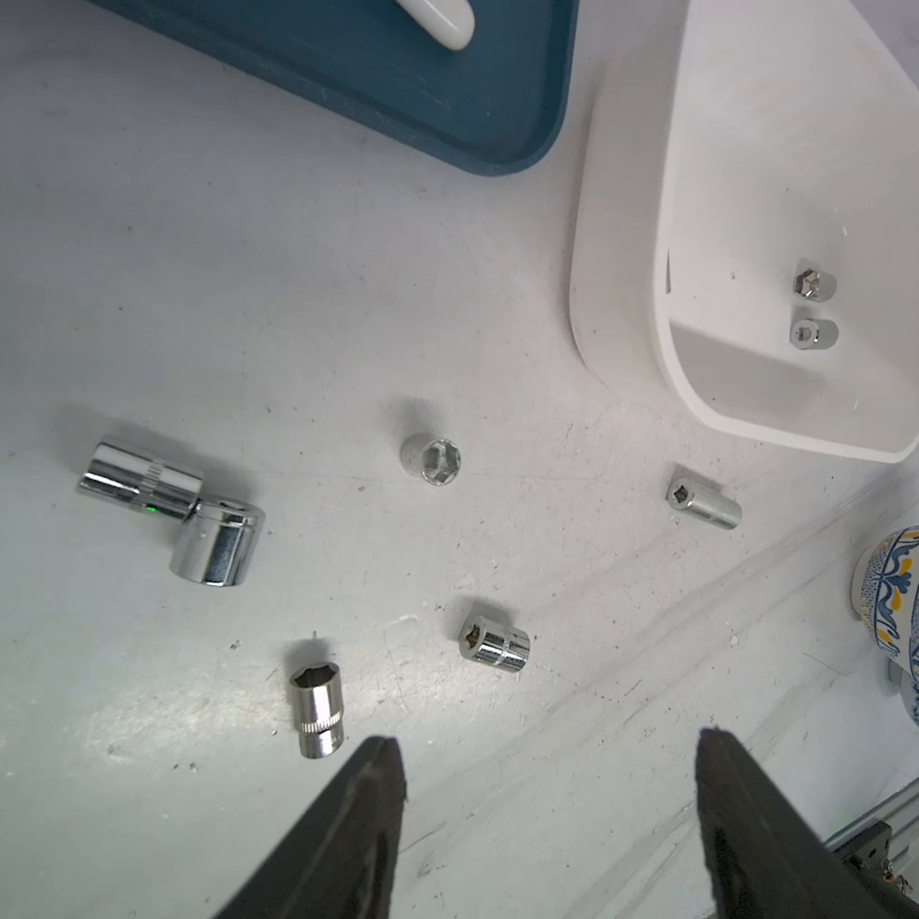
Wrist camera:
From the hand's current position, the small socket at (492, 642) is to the left.
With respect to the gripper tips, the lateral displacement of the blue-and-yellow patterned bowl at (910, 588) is twenty-seven centimetres to the right.
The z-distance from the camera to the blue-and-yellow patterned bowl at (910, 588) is thirty-six centimetres.
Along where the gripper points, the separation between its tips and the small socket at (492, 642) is nine centimetres.
